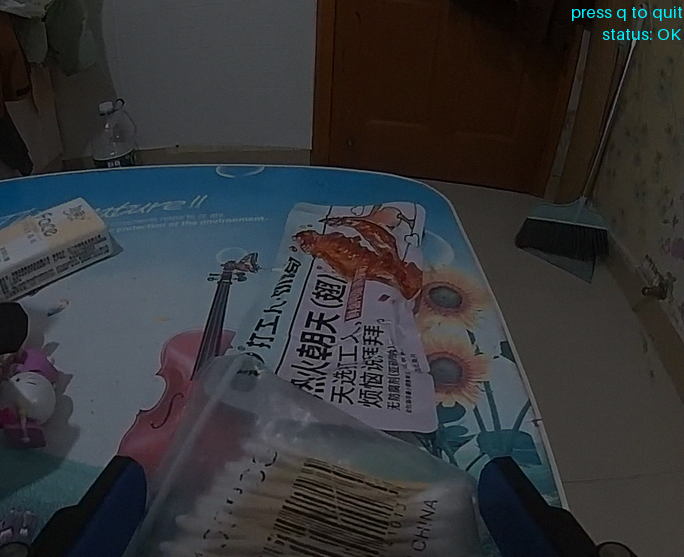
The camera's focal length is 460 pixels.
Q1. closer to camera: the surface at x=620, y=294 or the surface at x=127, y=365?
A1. The surface at x=127, y=365 is closer.

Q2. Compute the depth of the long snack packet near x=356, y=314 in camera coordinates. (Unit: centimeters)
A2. Depth: 17.3 centimeters.

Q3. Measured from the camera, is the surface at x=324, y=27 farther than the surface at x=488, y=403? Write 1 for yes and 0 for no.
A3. 1

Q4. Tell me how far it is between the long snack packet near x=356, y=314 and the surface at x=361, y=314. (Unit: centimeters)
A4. The distance is about 0.2 centimeters.

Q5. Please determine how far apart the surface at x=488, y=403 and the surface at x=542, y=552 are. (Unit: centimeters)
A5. Around 8.8 centimeters, point to point.

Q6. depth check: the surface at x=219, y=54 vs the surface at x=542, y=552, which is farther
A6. the surface at x=219, y=54

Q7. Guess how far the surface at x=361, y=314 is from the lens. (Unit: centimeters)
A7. Roughly 17.2 centimeters from the viewpoint.

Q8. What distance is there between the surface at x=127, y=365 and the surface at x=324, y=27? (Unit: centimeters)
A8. ~141.6 centimeters

